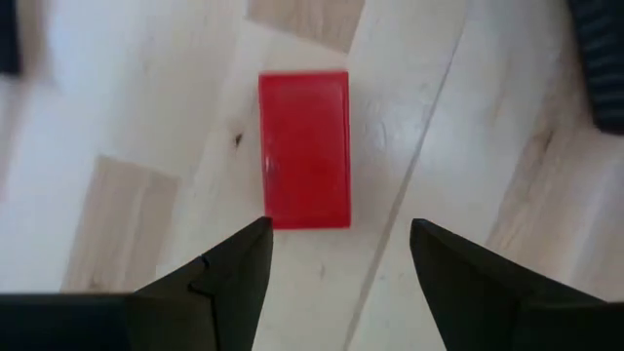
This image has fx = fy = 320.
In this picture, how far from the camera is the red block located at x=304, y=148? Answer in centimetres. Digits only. 12.3
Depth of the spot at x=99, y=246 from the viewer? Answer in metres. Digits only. 0.142
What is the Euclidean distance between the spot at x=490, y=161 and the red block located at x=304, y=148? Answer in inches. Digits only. 3.3
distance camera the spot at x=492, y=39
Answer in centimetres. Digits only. 13.6
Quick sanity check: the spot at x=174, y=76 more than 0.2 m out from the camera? No.
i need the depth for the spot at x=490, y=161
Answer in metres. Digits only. 0.141
